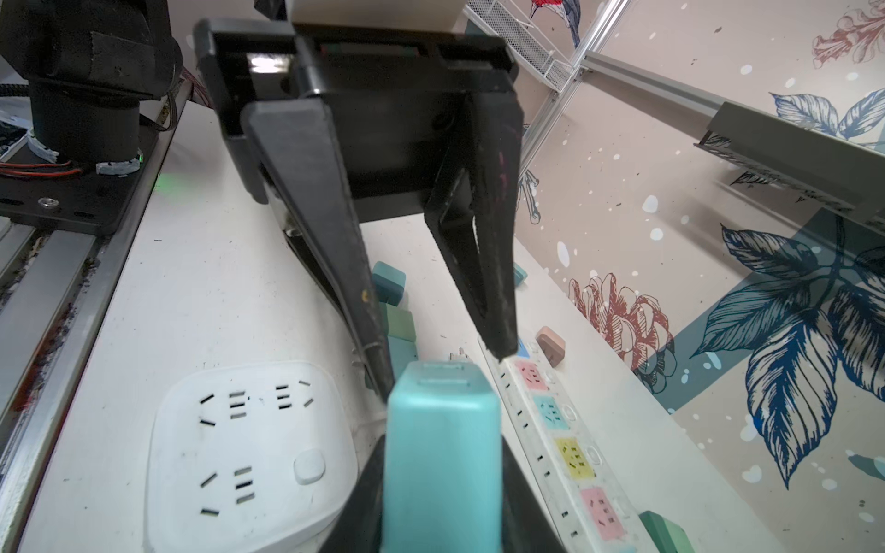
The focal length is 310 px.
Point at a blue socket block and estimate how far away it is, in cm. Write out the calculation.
Pixel: (444, 479)
Edges: (384, 457), (501, 458)
Apparent size = √((501 - 384)² + (458 - 457)²) = 117 px
Physical size ≈ 2.5 cm
Depth = focal length · physical size / apparent size = 310 · 2.5 / 117 = 6.6 cm
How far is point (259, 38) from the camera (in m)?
0.086
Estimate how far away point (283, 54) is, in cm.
9.0
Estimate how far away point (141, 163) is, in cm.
31.2
